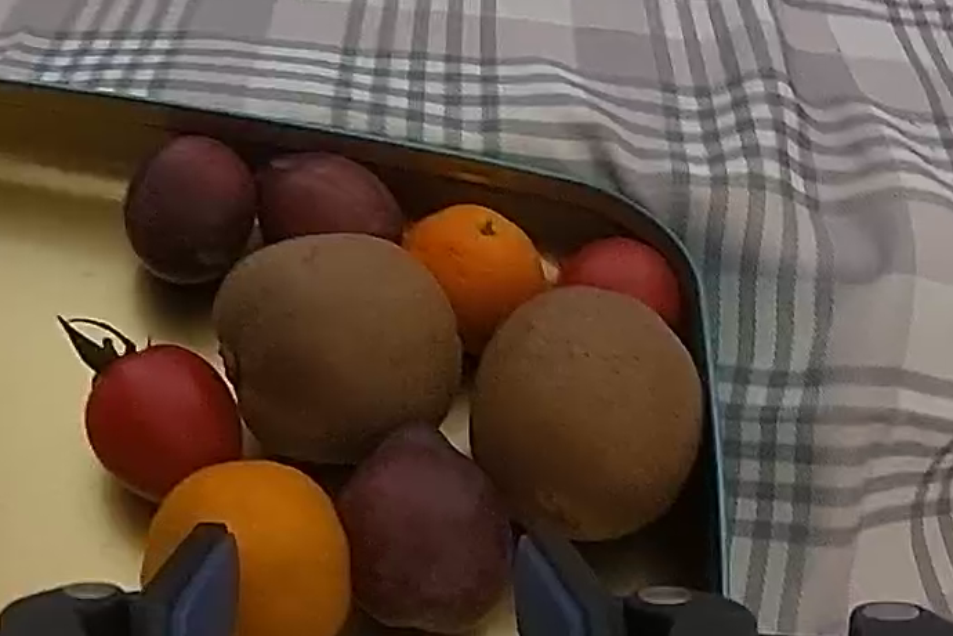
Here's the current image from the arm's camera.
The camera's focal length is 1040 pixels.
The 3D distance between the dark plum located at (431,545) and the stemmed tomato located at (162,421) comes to 7 centimeters.
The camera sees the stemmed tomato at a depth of 23 centimeters.
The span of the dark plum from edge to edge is 3 centimeters.
